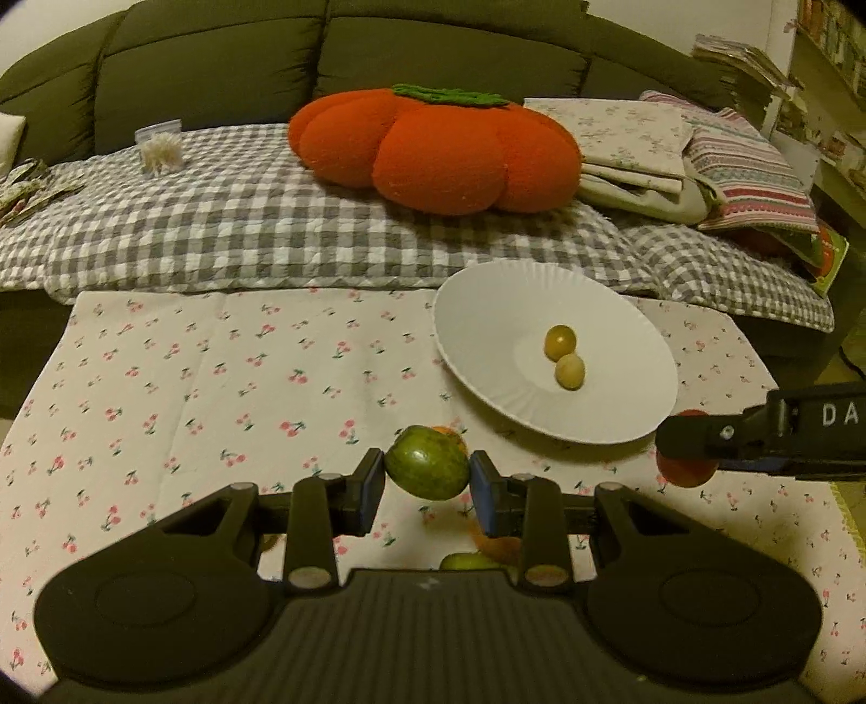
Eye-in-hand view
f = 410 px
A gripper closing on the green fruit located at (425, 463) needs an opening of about 1.2 inches.
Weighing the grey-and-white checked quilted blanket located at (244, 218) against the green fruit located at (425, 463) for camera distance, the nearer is the green fruit.
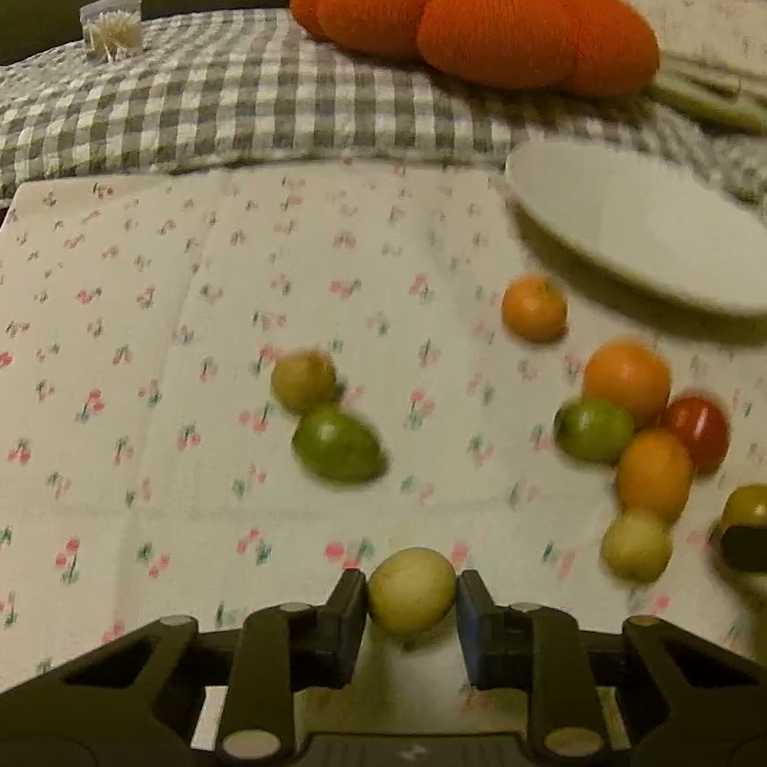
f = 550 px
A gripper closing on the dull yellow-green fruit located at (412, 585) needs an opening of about 1.0 inches.
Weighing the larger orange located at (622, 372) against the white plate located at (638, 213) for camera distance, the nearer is the larger orange.
